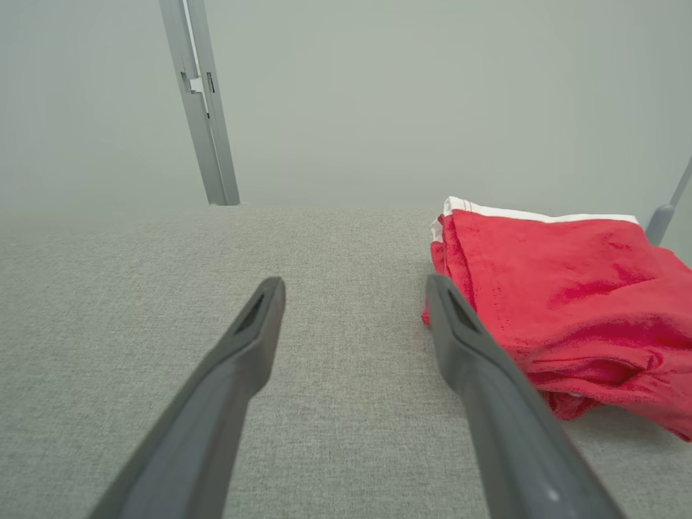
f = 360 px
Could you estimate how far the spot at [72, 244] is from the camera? ~37.1 centimeters.
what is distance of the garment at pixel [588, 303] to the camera ~21.0 centimeters.
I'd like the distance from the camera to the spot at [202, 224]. ~41.4 centimeters.
